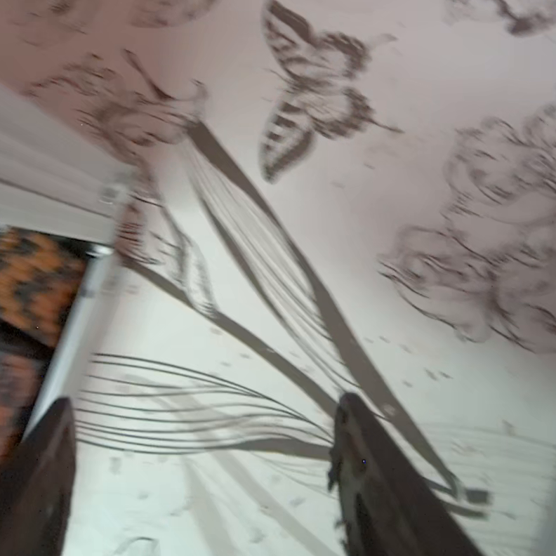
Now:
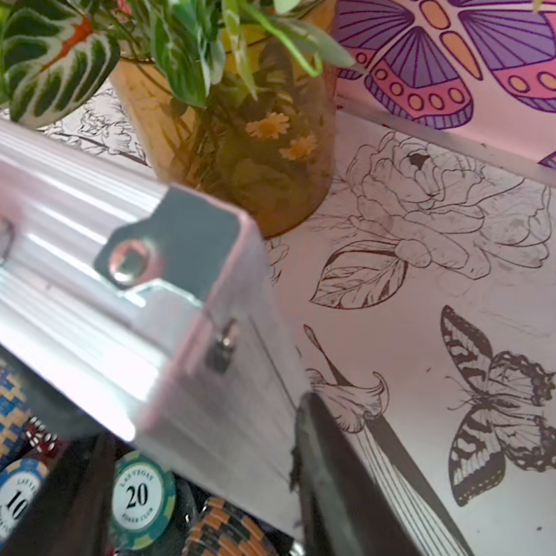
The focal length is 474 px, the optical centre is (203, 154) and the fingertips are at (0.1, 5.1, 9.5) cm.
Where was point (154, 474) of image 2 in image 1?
out of view
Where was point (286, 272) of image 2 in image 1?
out of view
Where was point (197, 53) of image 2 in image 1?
out of view
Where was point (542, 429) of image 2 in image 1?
[351, 99]
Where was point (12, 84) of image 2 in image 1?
out of view
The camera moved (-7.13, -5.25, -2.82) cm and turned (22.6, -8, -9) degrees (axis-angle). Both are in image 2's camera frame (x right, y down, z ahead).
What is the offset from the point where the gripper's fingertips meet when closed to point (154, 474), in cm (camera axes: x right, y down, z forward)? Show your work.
Match in image 1: out of view, so can't triangulate
Depth ~ 24.3 cm
Right of the camera ~ -2.5 cm
Down from the camera ~ 15.3 cm
From the fingertips = (right, down, depth) - fingertips = (-2.5, 15.3, 24.3) - (0.1, 5.1, 9.5) = (-2.6, 10.2, 14.8) cm
Would the fingertips close on that exact spot? no
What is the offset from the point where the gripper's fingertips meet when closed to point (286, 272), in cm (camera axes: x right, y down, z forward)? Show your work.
Match in image 1: out of view, so can't triangulate
Depth ~ 33.4 cm
Right of the camera ~ 5.9 cm
Down from the camera ~ 7.8 cm
From the fingertips = (right, down, depth) - fingertips = (5.9, 7.8, 33.4) - (0.1, 5.1, 9.5) = (5.8, 2.7, 23.9) cm
Would the fingertips close on that exact spot? no
